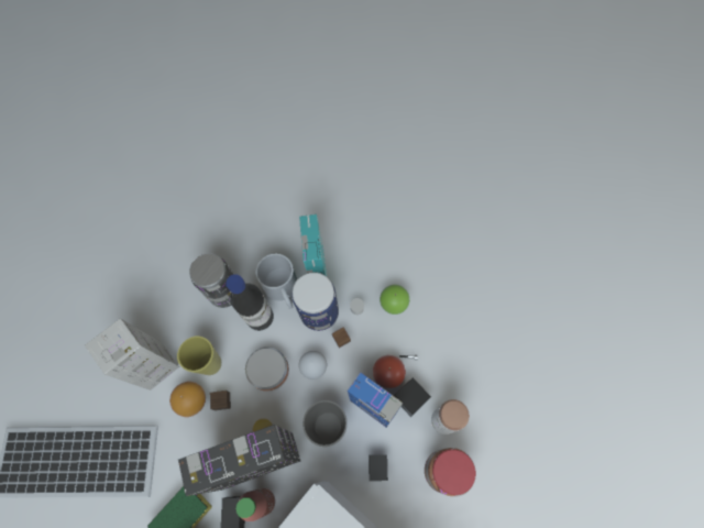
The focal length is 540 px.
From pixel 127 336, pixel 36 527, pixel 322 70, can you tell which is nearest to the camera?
pixel 127 336

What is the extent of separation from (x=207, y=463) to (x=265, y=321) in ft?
1.08

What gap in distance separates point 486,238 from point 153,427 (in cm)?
79.9

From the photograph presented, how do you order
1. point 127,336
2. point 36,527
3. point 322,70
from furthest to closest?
1. point 322,70
2. point 36,527
3. point 127,336

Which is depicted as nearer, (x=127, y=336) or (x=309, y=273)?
(x=127, y=336)

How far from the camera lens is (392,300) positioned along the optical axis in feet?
3.59

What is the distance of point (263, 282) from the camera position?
115.8 centimetres

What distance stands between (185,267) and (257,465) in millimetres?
521

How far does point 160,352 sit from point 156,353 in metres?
0.04

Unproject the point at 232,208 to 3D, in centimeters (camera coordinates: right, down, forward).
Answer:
(-27.5, -12.8, 124.1)

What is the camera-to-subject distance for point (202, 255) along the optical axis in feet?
3.44

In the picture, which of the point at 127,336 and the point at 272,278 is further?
the point at 272,278

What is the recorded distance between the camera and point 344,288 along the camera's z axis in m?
1.17

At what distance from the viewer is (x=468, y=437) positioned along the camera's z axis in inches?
41.39

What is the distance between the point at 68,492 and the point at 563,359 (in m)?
1.00

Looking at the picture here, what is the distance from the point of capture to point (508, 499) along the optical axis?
1.01m

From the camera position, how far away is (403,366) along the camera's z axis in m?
1.06

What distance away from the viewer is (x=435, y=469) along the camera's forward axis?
0.91 meters

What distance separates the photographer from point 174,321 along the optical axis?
1.15 m

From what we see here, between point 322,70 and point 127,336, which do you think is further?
point 322,70

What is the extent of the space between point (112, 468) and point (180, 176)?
647 millimetres

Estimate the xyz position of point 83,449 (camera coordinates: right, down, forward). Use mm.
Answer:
(-522, 360, 1047)

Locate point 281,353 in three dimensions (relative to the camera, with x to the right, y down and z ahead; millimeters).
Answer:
(-143, 181, 1086)
